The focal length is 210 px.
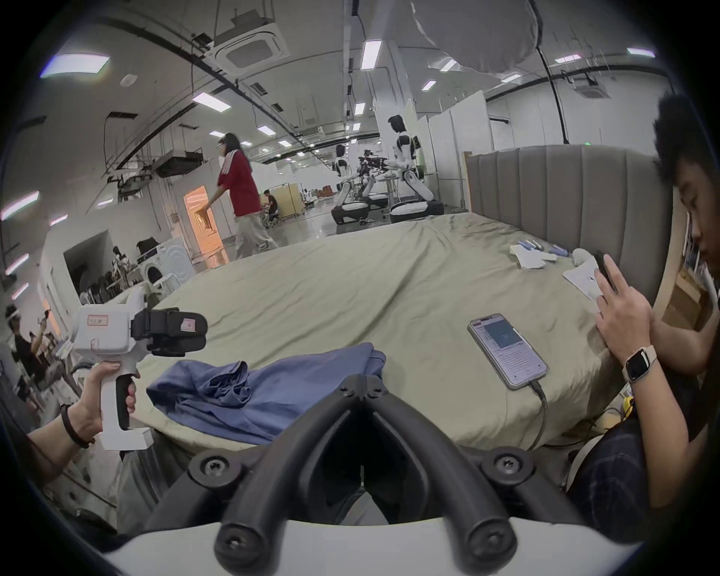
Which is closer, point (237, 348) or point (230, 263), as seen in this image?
point (237, 348)

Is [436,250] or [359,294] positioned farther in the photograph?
[436,250]

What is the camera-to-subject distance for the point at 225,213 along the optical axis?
20.343 ft

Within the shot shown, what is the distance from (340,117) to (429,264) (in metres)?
9.026

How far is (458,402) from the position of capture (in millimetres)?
224

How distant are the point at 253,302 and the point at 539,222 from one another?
1.034 metres

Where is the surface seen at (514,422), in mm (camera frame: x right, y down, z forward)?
(187, 161, 179)

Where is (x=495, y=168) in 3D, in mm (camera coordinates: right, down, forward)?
(624, -550, 747)

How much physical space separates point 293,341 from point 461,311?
33.1cm

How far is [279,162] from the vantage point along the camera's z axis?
7042mm

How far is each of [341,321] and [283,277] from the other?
0.408 metres

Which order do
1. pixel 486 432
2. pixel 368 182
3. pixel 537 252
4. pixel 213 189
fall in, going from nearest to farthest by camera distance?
1. pixel 486 432
2. pixel 537 252
3. pixel 368 182
4. pixel 213 189

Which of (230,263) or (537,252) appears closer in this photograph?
(537,252)

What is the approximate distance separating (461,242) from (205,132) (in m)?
9.884

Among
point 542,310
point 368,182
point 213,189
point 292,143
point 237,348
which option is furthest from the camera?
point 292,143

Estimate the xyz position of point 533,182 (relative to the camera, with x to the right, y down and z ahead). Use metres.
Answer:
(0.639, -0.390, 0.546)

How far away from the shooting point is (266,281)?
2.435ft

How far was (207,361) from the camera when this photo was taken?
38.1 cm

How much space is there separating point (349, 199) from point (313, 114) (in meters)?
5.403

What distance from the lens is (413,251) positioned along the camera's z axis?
715 millimetres

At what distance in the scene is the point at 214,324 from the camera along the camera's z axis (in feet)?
1.714

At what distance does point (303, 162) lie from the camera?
283.22 inches

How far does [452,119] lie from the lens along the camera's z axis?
2460 mm
